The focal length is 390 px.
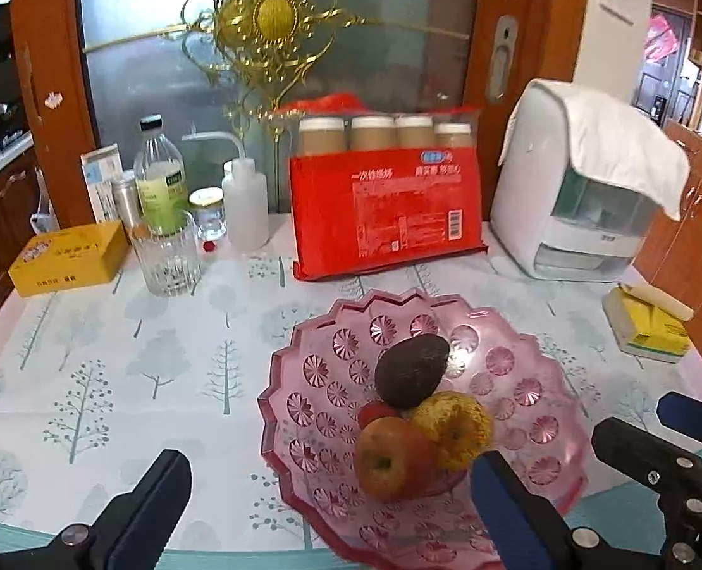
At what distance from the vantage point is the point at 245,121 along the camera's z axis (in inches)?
22.88

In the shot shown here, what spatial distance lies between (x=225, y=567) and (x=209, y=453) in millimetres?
106

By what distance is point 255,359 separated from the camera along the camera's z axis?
0.392 meters

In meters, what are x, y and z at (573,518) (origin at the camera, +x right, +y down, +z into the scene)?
(0.215, 0.205, 0.272)

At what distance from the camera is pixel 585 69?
509mm

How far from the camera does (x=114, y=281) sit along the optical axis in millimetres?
476

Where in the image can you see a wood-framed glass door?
(177,18)

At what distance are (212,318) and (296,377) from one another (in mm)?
171

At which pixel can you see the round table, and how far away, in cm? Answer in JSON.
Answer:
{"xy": [88, 365], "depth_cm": 35.9}

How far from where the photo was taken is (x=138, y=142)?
54.2 cm

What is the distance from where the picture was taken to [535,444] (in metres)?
0.297

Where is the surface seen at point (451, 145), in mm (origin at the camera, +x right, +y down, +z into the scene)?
(139, -195, 503)

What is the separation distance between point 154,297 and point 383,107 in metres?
0.453

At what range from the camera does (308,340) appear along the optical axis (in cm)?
33.9

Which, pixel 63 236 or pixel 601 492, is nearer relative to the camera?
pixel 601 492

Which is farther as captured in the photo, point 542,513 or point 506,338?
point 506,338

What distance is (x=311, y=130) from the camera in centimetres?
43.1

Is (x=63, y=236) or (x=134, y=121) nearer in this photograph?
(x=63, y=236)

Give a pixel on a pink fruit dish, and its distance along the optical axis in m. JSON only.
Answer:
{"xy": [537, 378], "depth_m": 0.335}

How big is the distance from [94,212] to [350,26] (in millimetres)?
492
